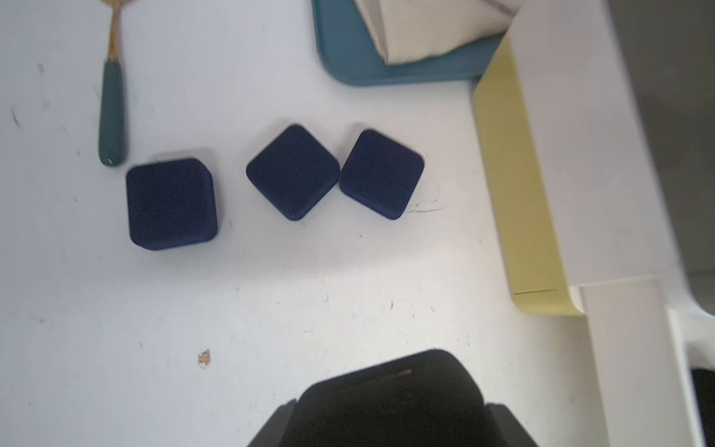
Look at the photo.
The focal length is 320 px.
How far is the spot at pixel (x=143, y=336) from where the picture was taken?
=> about 0.25 m
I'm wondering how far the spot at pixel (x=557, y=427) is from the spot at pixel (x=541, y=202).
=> about 0.18 m
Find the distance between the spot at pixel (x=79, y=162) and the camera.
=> about 0.27 m
